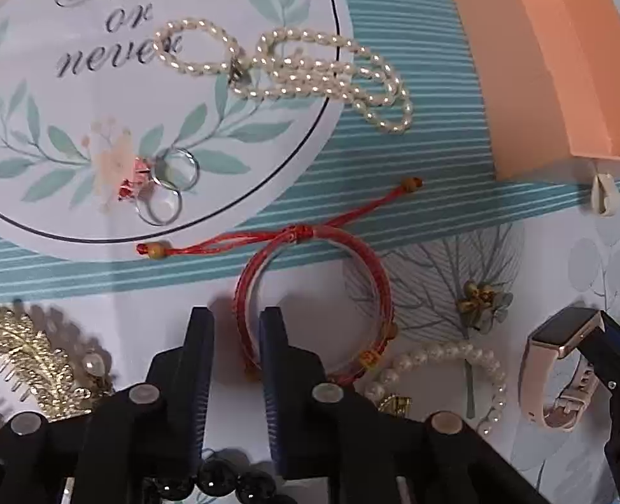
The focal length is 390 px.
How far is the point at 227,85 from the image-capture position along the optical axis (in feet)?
0.46

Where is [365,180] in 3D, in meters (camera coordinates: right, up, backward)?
(0.022, 0.028, -0.152)

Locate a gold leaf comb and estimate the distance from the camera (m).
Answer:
(18, 358), 0.109 m

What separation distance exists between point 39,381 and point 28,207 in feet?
0.22

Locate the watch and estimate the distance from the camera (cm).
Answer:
[556, 340], 15.7 cm

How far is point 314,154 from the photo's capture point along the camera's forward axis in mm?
147

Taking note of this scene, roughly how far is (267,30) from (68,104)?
0.286 ft

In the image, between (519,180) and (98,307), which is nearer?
(98,307)

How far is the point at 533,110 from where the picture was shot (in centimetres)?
13.7

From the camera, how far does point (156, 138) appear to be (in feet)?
0.43

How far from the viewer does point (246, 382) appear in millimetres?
136

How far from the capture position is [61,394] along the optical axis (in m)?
0.11

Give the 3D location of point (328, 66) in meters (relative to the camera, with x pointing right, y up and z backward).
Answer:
(0.010, 0.075, -0.148)

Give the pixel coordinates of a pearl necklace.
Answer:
[330,72]

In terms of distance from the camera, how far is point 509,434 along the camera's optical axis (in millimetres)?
169

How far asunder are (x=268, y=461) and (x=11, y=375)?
0.344 feet

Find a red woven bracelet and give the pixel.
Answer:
(373, 267)

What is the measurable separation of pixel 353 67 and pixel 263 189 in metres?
0.07

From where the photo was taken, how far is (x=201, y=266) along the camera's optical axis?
5.25 inches

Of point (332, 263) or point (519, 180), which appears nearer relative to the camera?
point (332, 263)
